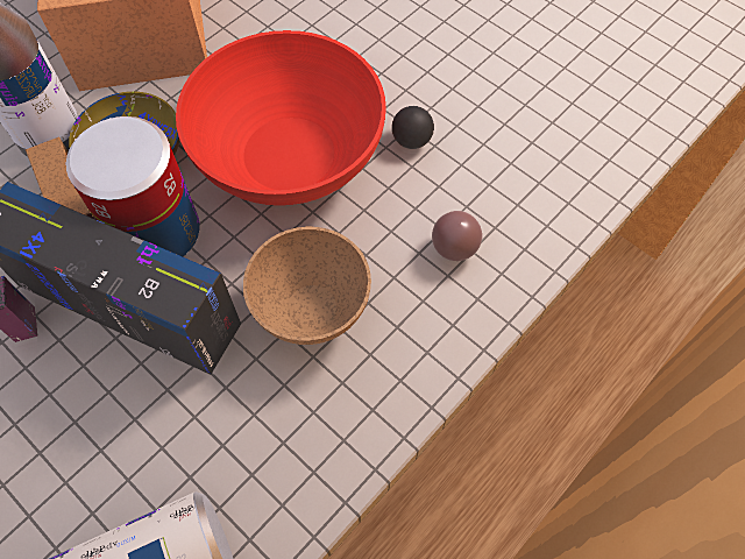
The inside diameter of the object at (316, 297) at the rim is 9.1 centimeters.
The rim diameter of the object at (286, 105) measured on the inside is 16.6 centimeters.
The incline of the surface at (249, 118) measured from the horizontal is 39°.
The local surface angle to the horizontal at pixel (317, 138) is 0°.
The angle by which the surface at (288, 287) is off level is 46°.
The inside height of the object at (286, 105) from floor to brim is 6.2 centimeters.
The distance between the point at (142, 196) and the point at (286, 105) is 20.4 centimeters.
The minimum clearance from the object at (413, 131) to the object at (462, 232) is 7.9 centimeters.
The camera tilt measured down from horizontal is 63°.
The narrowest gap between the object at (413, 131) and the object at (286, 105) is 1.9 centimeters.
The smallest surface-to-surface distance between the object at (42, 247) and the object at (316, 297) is 1.0 centimeters.
